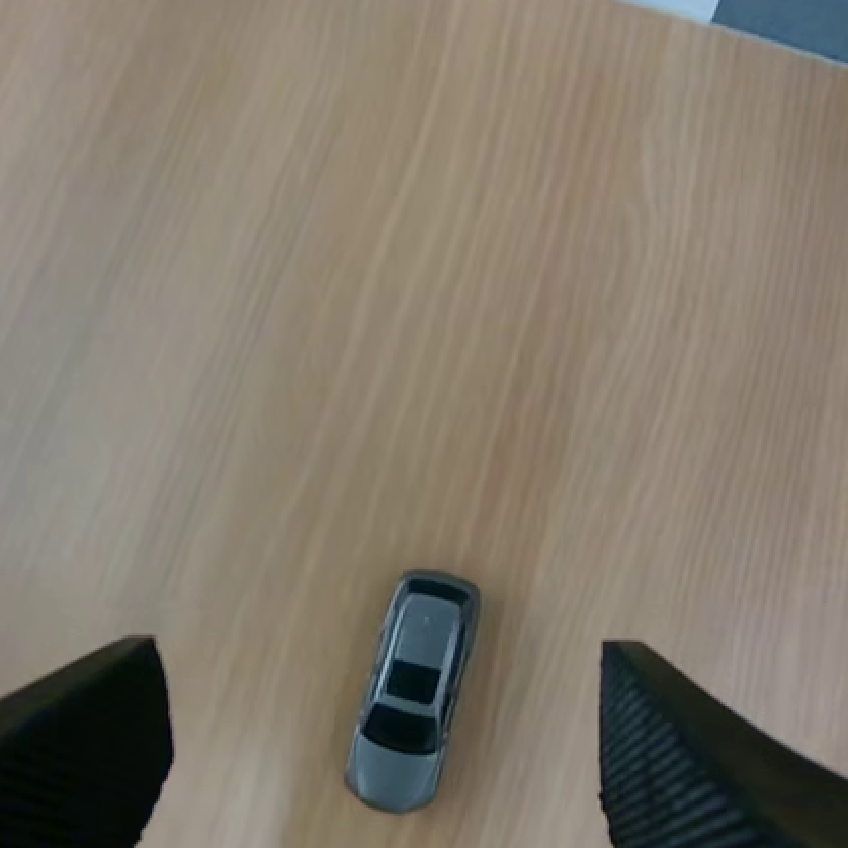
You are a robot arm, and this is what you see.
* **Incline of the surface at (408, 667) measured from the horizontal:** 6 deg
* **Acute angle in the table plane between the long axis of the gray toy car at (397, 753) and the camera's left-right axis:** 75 deg
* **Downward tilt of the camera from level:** 76 deg
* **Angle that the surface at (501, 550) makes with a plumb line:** 90 deg
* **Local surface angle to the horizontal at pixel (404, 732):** 18 deg
